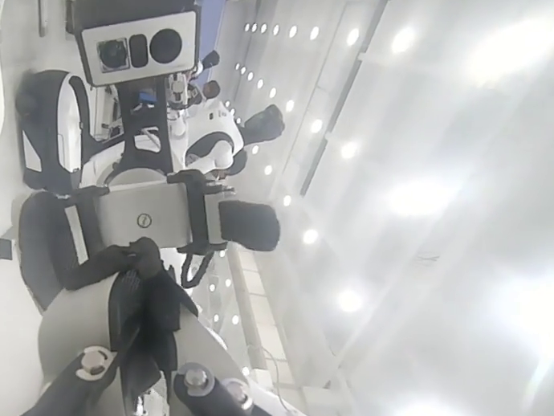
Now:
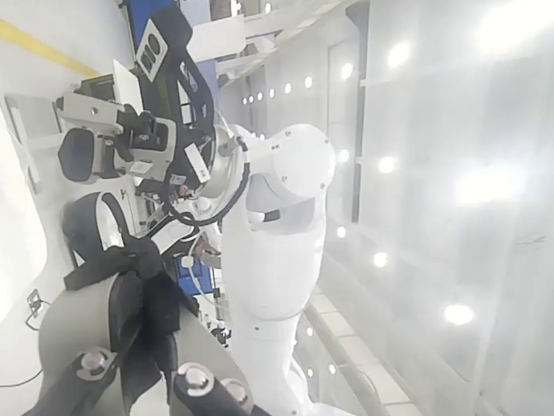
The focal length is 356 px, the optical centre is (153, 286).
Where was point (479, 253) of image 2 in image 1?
[387, 255]
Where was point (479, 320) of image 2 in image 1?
[362, 311]
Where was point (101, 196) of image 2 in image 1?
[69, 78]
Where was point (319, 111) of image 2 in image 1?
[313, 70]
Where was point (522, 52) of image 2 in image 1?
[500, 83]
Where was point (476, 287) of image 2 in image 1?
[373, 283]
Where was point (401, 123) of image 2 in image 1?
[378, 112]
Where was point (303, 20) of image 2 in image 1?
out of view
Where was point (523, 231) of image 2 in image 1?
[427, 248]
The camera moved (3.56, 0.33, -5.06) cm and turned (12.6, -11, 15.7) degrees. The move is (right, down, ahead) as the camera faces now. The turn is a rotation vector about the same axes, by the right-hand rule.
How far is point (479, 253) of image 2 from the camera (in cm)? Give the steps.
Same point in image 1: (387, 255)
Lens distortion: small
With the camera's turn undone = (387, 255) rotated by (-12.6, 11, -15.7) degrees = (485, 252)
Shift in x = 485 - 479 = 6 px, too small to triangulate
Depth by eye ≈ 412.4 cm
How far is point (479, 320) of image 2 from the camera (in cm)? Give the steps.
Same point in image 1: (362, 311)
Lens distortion: small
With the camera's turn undone = (362, 311) rotated by (-12.6, 11, -15.7) degrees = (484, 322)
Shift in x = 484 - 479 = 5 px, too small to triangulate
Depth by eye ≈ 424.9 cm
